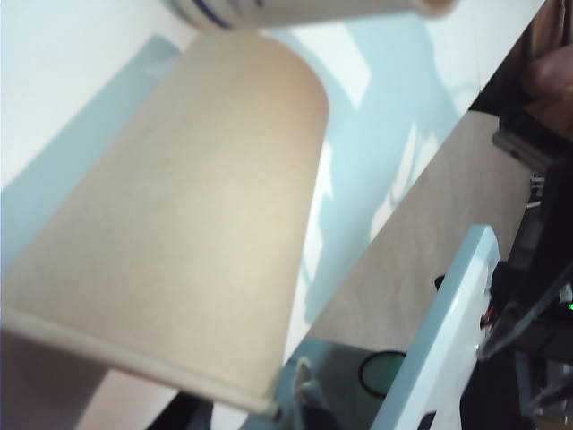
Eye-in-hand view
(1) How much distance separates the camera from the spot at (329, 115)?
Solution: Maybe 228 mm.
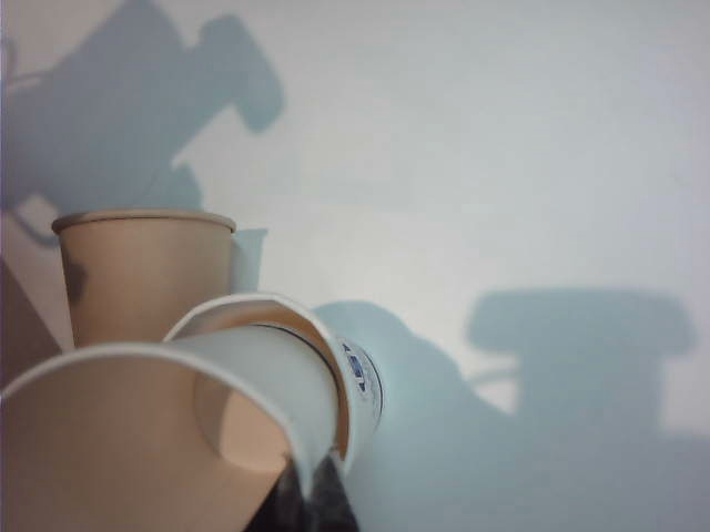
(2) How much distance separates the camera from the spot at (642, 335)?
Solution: Maybe 208 mm.
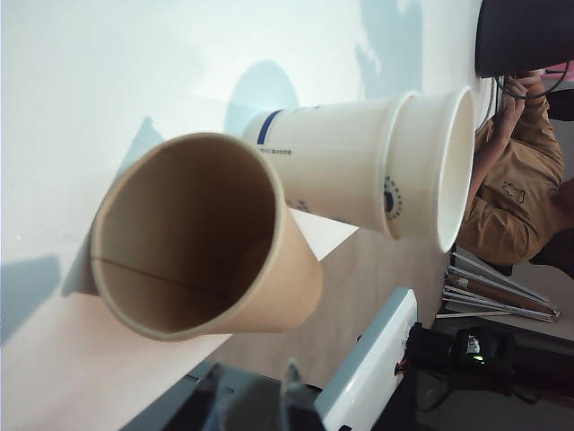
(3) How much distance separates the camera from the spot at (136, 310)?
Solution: Maybe 146 mm.
